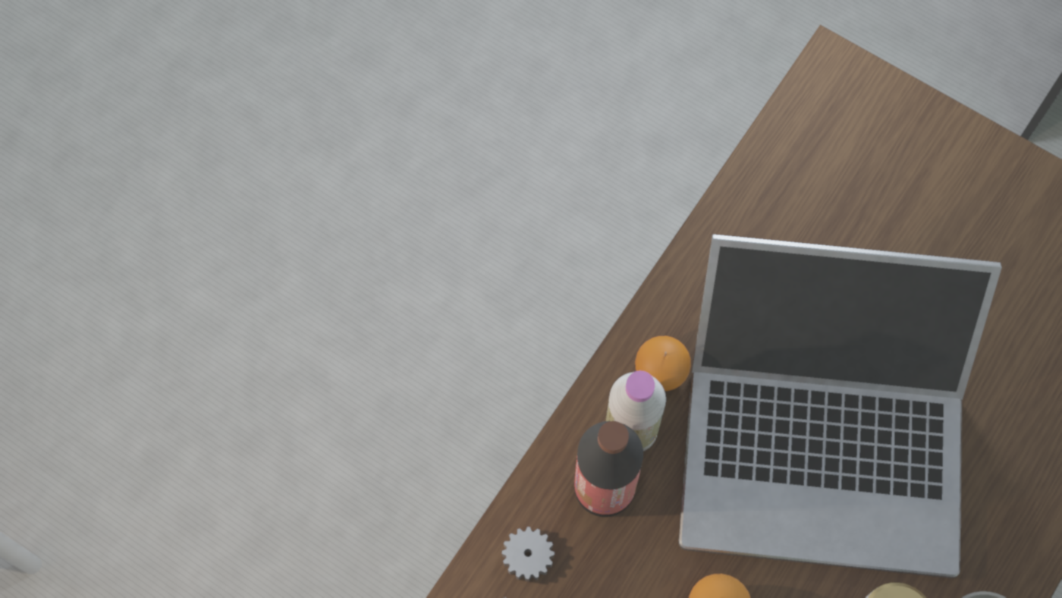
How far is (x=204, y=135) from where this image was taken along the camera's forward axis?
8.590ft

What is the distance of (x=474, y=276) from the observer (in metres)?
2.528

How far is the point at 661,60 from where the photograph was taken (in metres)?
2.665

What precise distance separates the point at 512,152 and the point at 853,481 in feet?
3.444

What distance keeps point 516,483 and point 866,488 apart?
0.387m

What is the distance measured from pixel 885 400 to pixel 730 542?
24.4 centimetres

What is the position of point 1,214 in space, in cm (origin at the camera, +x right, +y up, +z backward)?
(-86.5, 13.8, -256.9)

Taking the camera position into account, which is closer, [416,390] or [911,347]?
[911,347]

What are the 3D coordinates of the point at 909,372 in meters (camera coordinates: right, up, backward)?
(0.423, -0.082, -1.754)

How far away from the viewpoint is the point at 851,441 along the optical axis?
1.755 m

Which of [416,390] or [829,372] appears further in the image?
[416,390]

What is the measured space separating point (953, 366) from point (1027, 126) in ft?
3.140

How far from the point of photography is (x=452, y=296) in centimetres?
251.6

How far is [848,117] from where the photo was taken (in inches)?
75.19

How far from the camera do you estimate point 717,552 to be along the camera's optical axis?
1.714 meters

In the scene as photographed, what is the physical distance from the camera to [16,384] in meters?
2.467

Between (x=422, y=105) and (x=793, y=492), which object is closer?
(x=793, y=492)
